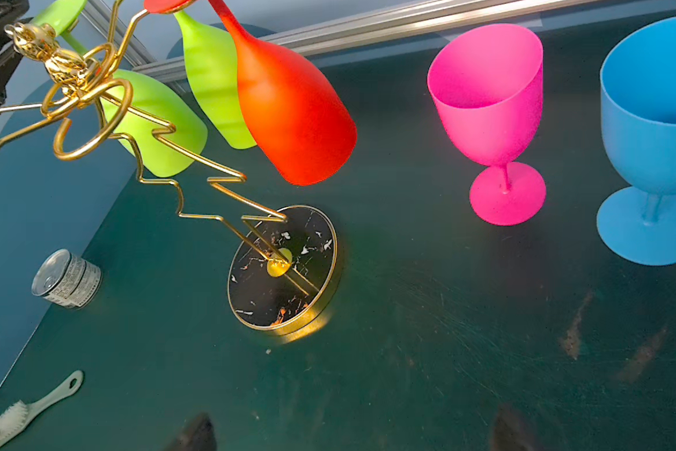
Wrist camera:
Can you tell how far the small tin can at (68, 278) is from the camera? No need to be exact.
0.61 metres.

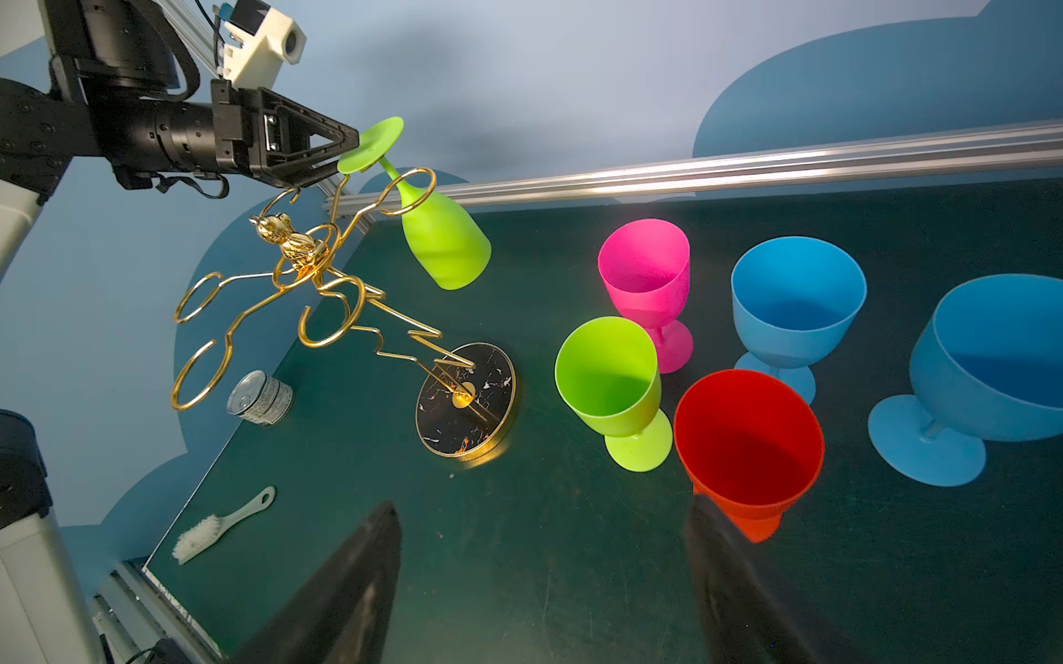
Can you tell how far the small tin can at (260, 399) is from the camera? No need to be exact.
0.63 metres.

